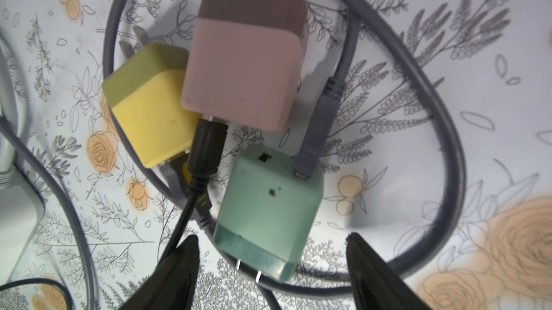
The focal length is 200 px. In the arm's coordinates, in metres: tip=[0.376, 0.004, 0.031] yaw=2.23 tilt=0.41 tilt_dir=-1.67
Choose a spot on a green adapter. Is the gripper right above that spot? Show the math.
Green adapter: pixel (270, 202)
Going straight down, the gripper lands at: (271, 245)
Gap right in the picture ≈ 0.002 m
Gap up in the picture ≈ 0.025 m
Picture right, in the arm's axes = (cos(yaw), sin(yaw)) = (cos(2.23), sin(2.23)) = (-0.612, 0.790)
Picture up, in the arm's axes = (-sin(yaw), cos(yaw)) = (-0.790, -0.612)
Move = gap right × picture right + gap up × picture up = 0.002 × (-0.612, 0.790) + 0.025 × (-0.790, -0.612) = (-0.021, -0.014) m
Target = tip + move = (0.376, 0.004) + (-0.021, -0.014) = (0.355, -0.010) m
Distance to move = √((-0.021)² + (-0.014)²) = 0.025 m
Lined up (within 0.02 m)? 0.025 ≥ 0.02, so no
